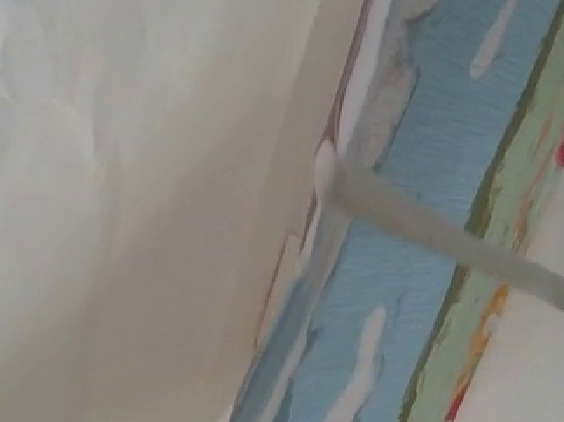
Quick one: the point at <395, 107> or the point at <440, 170>, which is farther out from the camera?
Answer:
The point at <440, 170>, it's more distant.
Estimate the distance between the camera and the point at <411, 65>.
Answer:
It's roughly 4.9 inches from the lens.
Along the viewing direction, how far away is the point at <250, 333>?
Answer:
I'd say 14.9 inches.
Depth reading at the point at <295, 89>?
Answer:
Its depth is about 14.3 inches.
